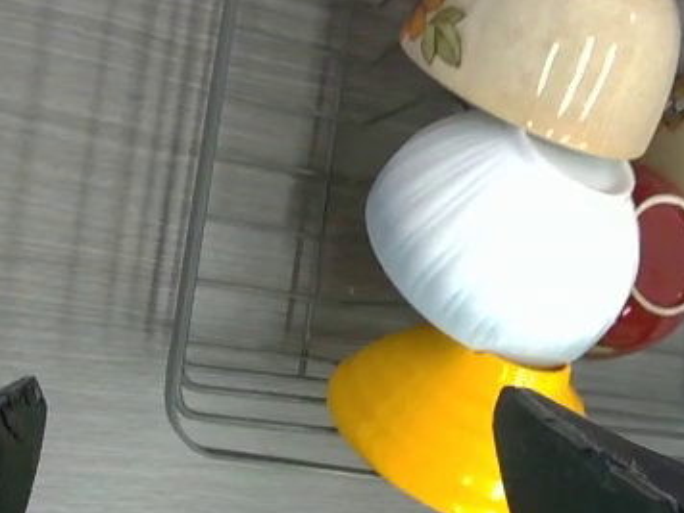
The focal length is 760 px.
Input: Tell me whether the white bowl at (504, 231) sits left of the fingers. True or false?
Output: False
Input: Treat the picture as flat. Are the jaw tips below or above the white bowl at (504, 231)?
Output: Below
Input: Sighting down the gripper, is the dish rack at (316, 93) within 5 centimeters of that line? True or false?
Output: False
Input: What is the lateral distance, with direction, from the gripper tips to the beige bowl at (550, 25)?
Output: Right 9.6 centimeters
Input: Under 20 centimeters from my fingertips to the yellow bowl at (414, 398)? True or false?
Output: True
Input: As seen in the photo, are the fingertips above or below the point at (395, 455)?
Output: Above
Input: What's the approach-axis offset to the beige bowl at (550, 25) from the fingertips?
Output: 16.7 centimeters
